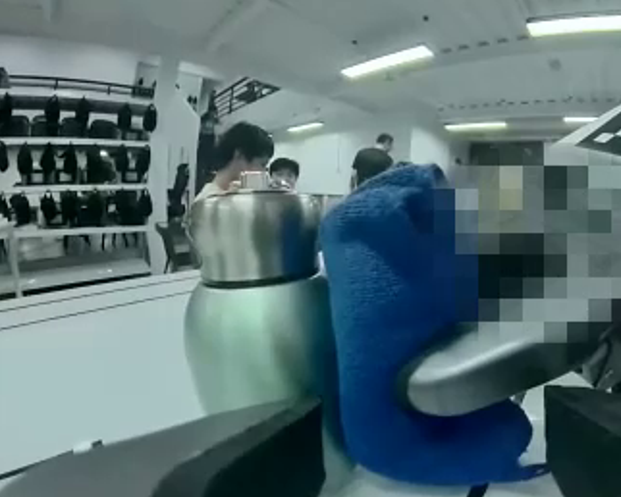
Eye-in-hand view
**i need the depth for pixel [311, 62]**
About 3.7 m

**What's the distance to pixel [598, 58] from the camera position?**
About 1.7 m

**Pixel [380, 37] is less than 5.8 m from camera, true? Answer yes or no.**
Yes

